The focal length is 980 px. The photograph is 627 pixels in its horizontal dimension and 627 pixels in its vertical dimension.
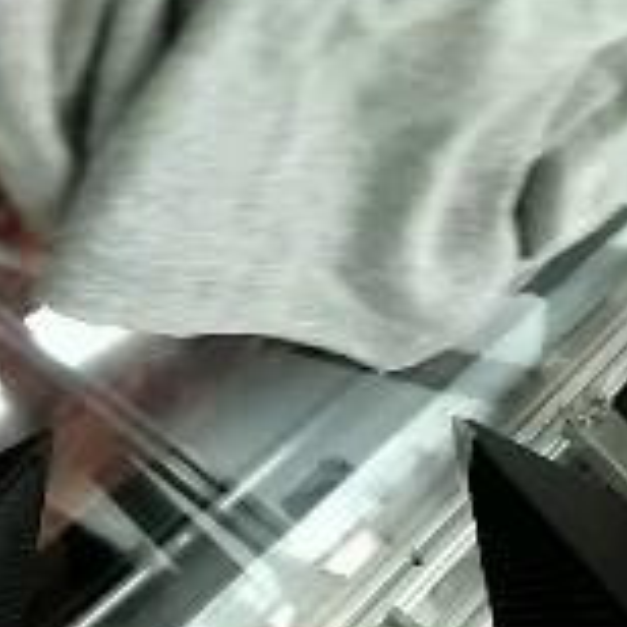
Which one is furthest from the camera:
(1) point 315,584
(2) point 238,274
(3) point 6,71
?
(1) point 315,584

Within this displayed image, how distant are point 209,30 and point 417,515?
322 mm

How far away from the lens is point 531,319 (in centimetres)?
51.6

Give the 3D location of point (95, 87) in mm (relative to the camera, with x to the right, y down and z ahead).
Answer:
(-58, -60, 256)

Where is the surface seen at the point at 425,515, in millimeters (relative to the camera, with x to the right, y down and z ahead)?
(59, 106, 520)

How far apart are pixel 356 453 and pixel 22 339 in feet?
0.662

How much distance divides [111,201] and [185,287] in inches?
1.78

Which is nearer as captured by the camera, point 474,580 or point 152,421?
point 152,421

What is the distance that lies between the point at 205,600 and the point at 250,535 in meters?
0.033

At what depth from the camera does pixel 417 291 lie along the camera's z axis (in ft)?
1.266

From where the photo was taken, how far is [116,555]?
0.363 meters

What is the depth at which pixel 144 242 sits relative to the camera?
11.02 inches

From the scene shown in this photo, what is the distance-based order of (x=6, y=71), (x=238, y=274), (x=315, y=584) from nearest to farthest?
(x=6, y=71)
(x=238, y=274)
(x=315, y=584)

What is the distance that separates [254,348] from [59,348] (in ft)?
0.307

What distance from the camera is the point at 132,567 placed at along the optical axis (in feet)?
1.224

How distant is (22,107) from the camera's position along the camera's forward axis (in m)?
0.240

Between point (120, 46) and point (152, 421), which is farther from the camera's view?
point (152, 421)

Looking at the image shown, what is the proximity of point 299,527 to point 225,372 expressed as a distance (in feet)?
0.322

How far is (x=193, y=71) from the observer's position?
0.265m

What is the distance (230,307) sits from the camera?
32.5 centimetres

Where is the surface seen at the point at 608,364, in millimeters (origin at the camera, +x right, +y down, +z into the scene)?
(178, 31, 604)

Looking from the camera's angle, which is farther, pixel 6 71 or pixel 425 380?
pixel 425 380

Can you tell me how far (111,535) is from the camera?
1.165 ft
